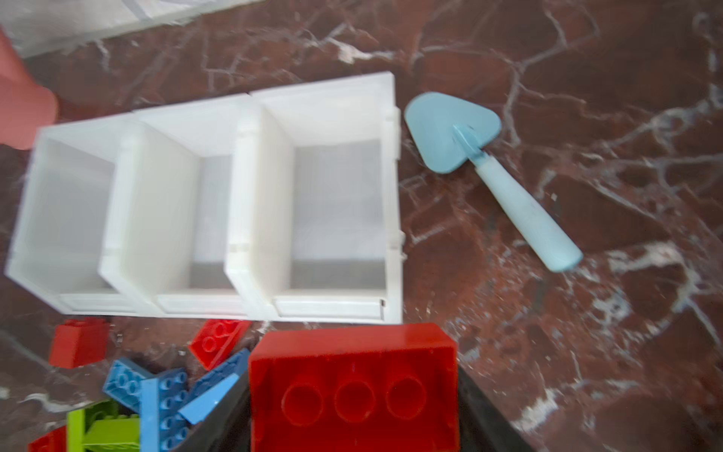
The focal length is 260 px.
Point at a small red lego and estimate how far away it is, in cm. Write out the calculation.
Pixel: (219, 335)
Endpoints: (202, 327), (232, 348)
Span in pixels = √((232 − 202)² + (348 − 327)²) = 37 px
Physical span ≈ 3.7 cm
Distance from the camera = focal length × physical span / span in pixels = 260 × 3.7 / 37 = 26.0 cm
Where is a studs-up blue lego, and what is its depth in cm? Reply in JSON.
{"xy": [209, 390], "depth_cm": 22.7}
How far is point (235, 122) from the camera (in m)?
0.241
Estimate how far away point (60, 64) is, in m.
0.400
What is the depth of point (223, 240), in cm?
28.5
